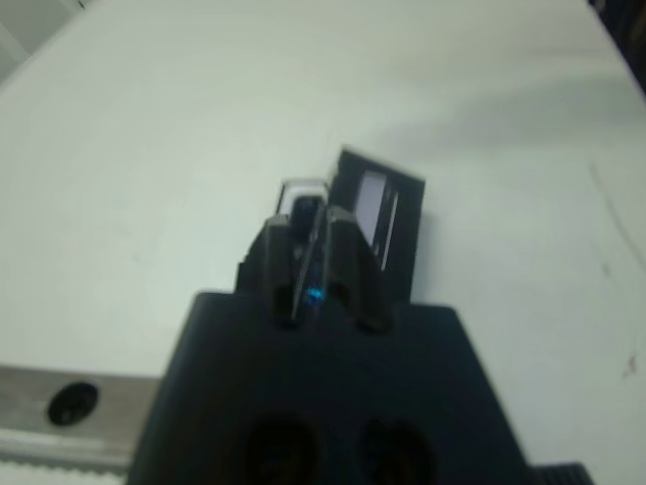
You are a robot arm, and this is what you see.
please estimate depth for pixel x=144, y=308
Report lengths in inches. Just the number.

7.6

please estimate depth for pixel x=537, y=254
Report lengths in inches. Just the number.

6.9

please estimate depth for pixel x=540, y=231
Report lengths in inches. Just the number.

7.1

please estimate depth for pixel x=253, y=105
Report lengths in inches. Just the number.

11.4

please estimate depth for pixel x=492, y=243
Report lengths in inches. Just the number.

7.2

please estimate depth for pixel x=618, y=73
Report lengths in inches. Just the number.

9.3

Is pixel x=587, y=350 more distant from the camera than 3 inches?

Yes.

